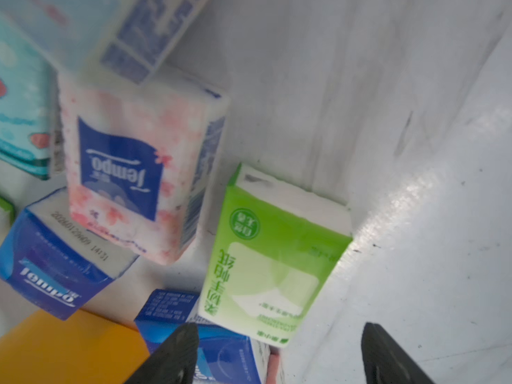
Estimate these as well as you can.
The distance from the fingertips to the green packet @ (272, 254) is 3 cm.
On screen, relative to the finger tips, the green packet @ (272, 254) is higher.
